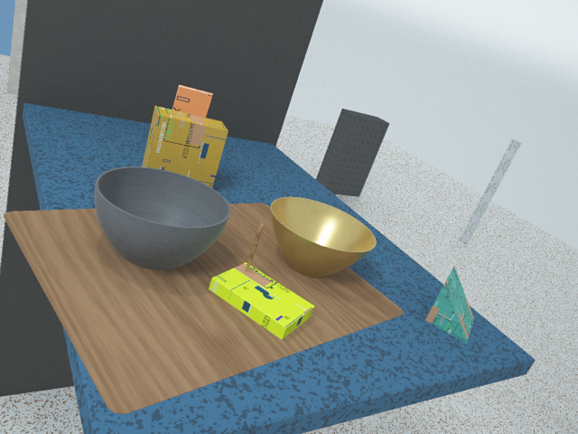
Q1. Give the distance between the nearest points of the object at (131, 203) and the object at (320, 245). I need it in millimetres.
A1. 66 mm

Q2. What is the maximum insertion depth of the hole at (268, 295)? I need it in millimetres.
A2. 3 mm

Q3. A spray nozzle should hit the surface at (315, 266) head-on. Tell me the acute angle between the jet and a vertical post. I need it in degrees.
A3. 56°

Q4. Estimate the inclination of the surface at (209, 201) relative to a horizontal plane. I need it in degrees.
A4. 81°

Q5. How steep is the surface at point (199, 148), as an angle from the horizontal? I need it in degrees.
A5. 90°

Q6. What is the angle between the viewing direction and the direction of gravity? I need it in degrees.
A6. 68°

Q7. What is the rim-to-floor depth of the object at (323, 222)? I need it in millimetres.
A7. 62 mm

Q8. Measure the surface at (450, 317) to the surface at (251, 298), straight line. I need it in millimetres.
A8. 278 mm

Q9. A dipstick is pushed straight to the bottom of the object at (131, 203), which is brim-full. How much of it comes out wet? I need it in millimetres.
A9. 74 mm

